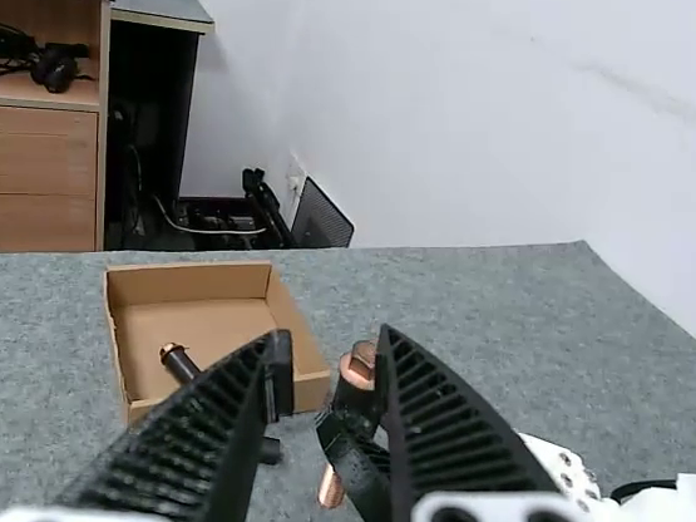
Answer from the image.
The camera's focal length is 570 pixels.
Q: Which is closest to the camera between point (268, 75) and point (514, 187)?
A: point (514, 187)
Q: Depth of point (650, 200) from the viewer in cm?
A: 73.4
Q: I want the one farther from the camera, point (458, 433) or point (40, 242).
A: point (40, 242)
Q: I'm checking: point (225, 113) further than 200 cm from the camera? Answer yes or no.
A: No
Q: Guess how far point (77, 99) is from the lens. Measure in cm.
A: 116.9
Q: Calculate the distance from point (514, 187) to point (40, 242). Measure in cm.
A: 105.4
